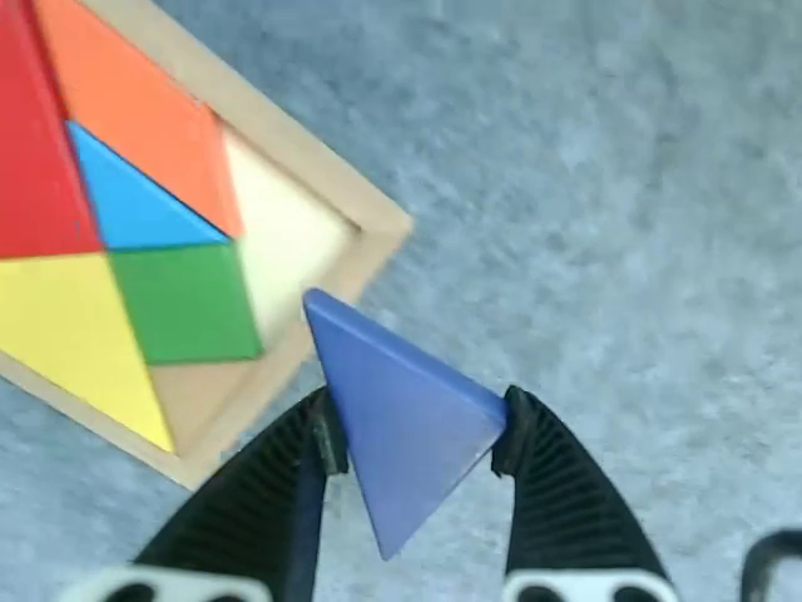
Teleop here, how wide is the green square at pixel (x=188, y=306) so I can set the jaws?
0.035 meters.
What distance is the green square at pixel (x=188, y=306) from the camera at?
0.166 meters.
